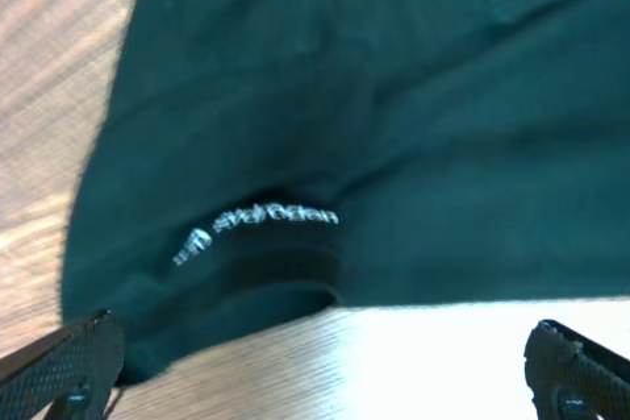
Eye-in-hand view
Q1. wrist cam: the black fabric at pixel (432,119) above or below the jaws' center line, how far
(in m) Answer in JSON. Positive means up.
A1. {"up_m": 0.010}

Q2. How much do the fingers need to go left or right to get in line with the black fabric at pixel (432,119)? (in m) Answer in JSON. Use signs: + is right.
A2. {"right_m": 0.050}

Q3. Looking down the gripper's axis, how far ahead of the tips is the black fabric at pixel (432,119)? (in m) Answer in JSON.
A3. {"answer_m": 0.126}

